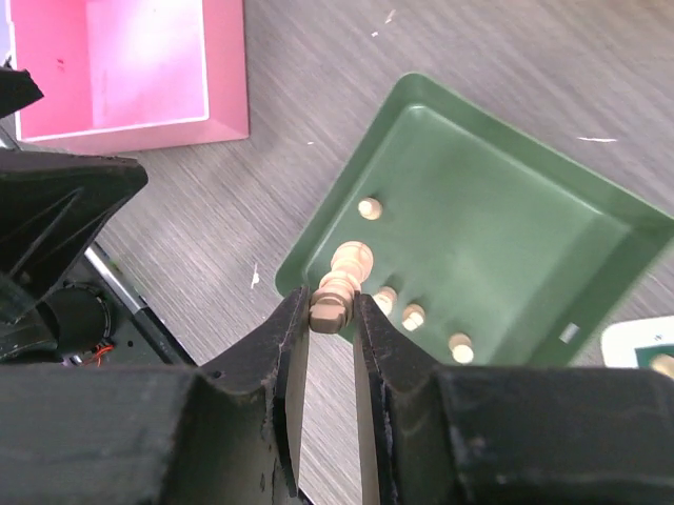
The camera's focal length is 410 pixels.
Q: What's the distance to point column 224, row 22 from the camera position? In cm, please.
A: 32 cm
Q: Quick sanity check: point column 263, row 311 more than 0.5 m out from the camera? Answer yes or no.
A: no
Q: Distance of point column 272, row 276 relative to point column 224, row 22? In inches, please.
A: 8 in
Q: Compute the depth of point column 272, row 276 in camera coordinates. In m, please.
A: 0.36 m
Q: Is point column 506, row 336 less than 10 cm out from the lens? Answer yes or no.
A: no
